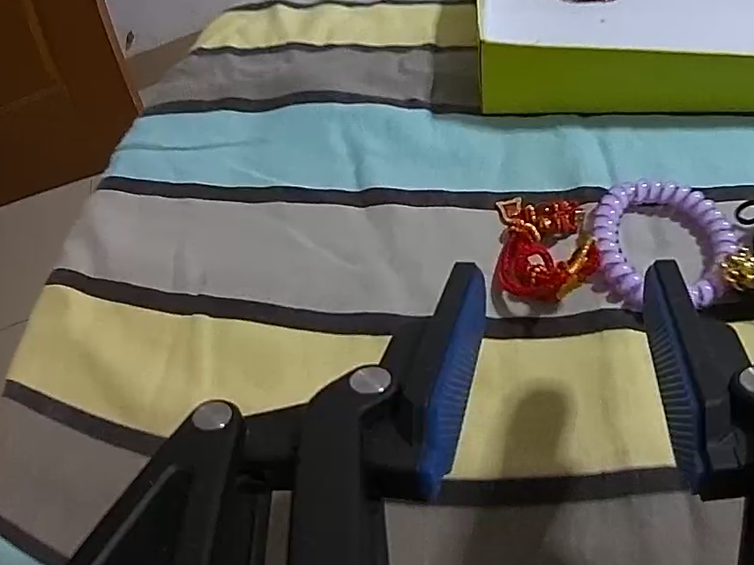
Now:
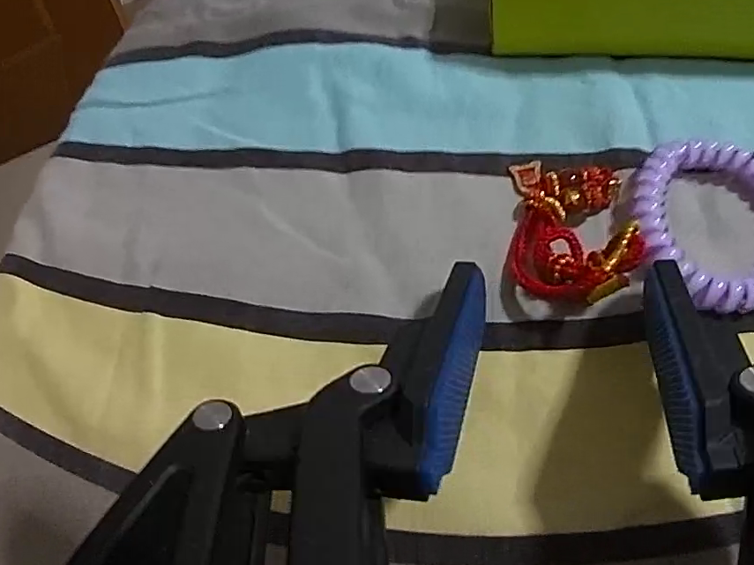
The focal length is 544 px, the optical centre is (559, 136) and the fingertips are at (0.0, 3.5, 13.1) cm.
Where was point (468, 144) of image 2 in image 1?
[463, 185]
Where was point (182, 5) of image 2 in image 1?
[211, 65]
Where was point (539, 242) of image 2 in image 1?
[519, 257]
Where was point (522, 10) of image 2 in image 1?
[506, 77]
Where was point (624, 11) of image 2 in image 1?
[589, 77]
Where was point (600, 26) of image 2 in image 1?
[570, 89]
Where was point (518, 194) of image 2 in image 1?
[503, 223]
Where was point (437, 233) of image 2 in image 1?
[439, 251]
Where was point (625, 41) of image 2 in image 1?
[592, 101]
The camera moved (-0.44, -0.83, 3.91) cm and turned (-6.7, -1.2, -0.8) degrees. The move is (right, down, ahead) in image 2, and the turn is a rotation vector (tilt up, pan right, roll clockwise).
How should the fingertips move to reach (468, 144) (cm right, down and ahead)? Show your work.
Match in image 1: (463, 185)
Lens distortion: small
Without the rotation = (463, 185) rotated by (6.7, 1.2, 0.8) degrees = (475, 120)
Parallax in y = 120 − 144 = -24 px
Pixels from centre = 120 − 136 = -16 px
Depth = (focal length × move down − pixels from centre × move ahead) / parallax = (544 × (-0.83) − (-16) × 3.91) / (-24) = (-451.52 − (-62.56)) / (-24) = -388.96 / (-24) = 16.2 cm
Right of the camera = (x − centre x) × depth / focal length = (468 − 559) × 16.2 / 544 = -2.7 cm
Down from the camera = (y − centre y) × depth / focal length = (144 − 136) × 16.2 / 544 = 0.2 cm
From the fingertips = (right, down, depth) − fingertips = (-2.7, 0.2, 16.2) − (0.0, 3.5, 13.1) = (-2.7, -3.3, 3.1) cm
Between the fingers? no
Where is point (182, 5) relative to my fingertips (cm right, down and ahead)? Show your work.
Match in image 1: (211, 65)
Lens distortion: too large to triangulate
Depth by eye ≈ 19.9 cm
Right of the camera ≈ -17.2 cm
Down from the camera ≈ -6.0 cm
From the fingertips = (right, down, depth) − fingertips = (-17.2, -6.0, 19.9) − (0.0, 3.5, 13.1) = (-17.2, -9.5, 6.8) cm
Between the fingers? no
